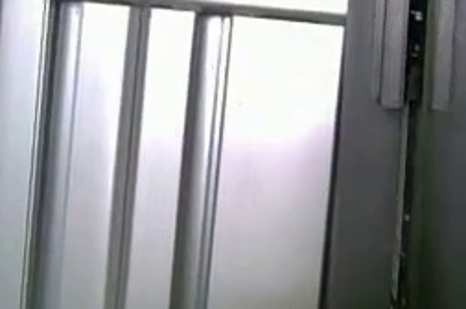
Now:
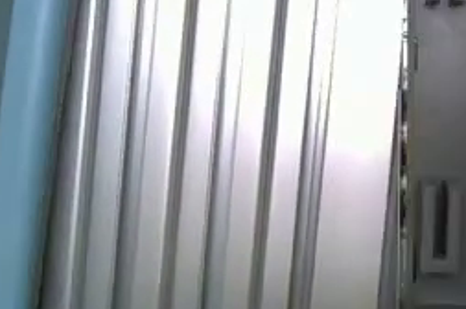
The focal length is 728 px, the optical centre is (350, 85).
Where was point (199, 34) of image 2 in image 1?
out of view
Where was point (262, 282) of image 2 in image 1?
out of view
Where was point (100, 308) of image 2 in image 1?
out of view
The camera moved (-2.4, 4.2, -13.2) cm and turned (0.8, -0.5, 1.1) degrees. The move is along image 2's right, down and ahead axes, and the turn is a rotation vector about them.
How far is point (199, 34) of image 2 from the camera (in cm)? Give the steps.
Match in image 1: out of view, so can't triangulate
Depth by eye ≈ 32.3 cm
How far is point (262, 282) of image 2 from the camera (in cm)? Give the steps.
Match in image 1: out of view, so can't triangulate
Depth by eye ≈ 32.4 cm
